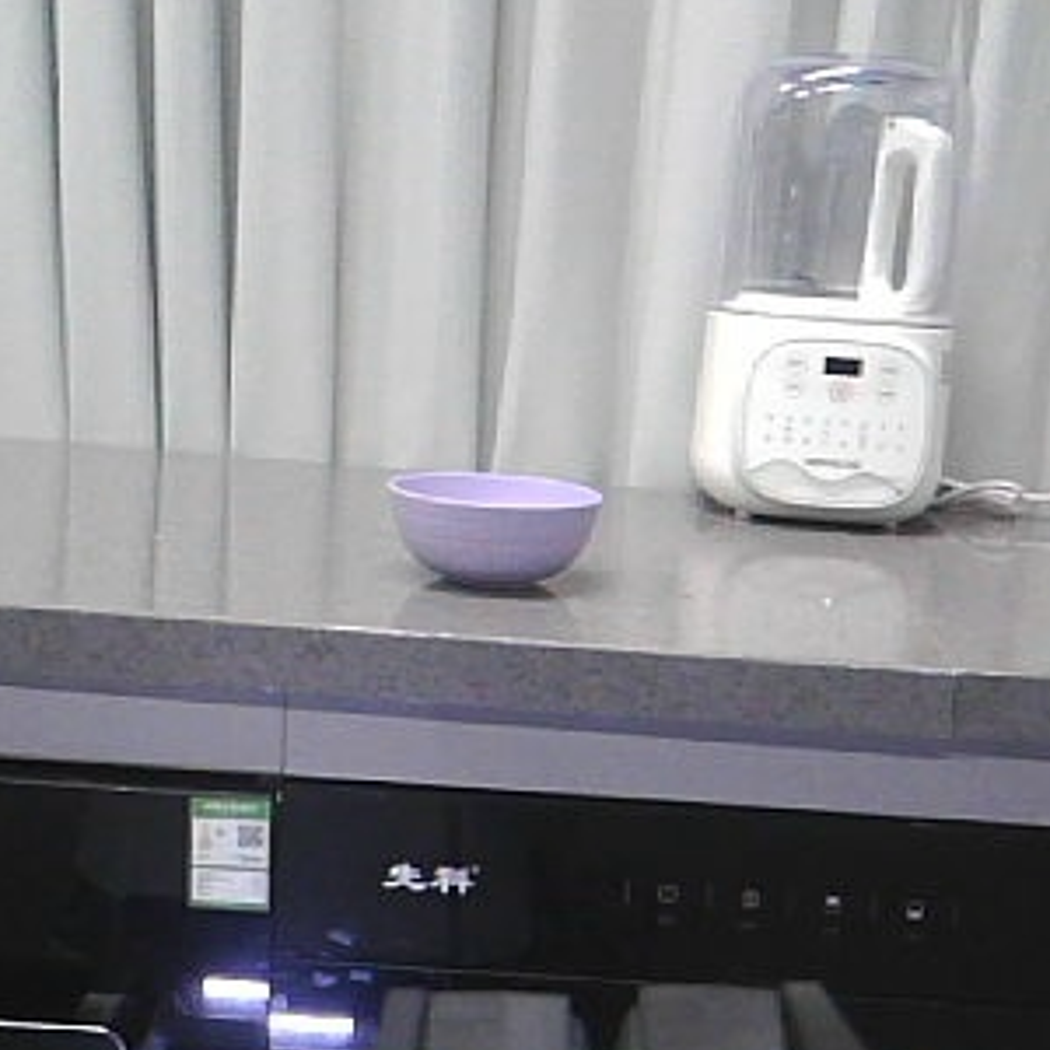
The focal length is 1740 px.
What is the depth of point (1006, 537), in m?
1.408
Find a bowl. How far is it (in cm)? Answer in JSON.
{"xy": [481, 526], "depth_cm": 101.0}
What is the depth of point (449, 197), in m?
1.490
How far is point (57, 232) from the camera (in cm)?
150.3
